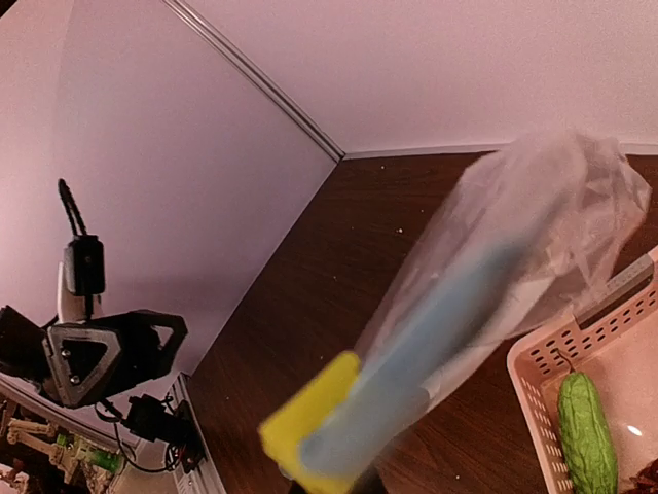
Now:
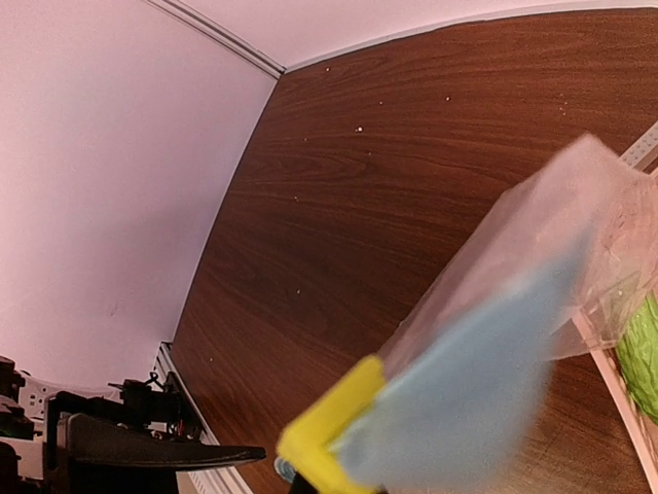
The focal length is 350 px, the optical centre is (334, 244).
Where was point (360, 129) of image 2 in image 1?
[400, 230]
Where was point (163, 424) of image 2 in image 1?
[165, 443]
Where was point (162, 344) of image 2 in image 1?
[181, 374]
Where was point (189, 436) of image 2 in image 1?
[189, 460]
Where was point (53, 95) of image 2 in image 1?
[137, 129]
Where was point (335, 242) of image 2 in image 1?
[361, 323]
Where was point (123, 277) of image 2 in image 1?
[162, 307]
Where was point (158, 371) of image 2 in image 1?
[172, 396]
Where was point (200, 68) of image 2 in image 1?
[271, 138]
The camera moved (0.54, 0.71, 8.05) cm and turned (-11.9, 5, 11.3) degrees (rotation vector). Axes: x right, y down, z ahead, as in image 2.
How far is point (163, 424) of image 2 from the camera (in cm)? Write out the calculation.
In image 1: (165, 443)
Lens distortion: too large to triangulate
Depth ≈ 56.2 cm
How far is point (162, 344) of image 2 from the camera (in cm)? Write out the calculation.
In image 1: (181, 374)
Lens distortion: too large to triangulate
Depth ≈ 74.8 cm
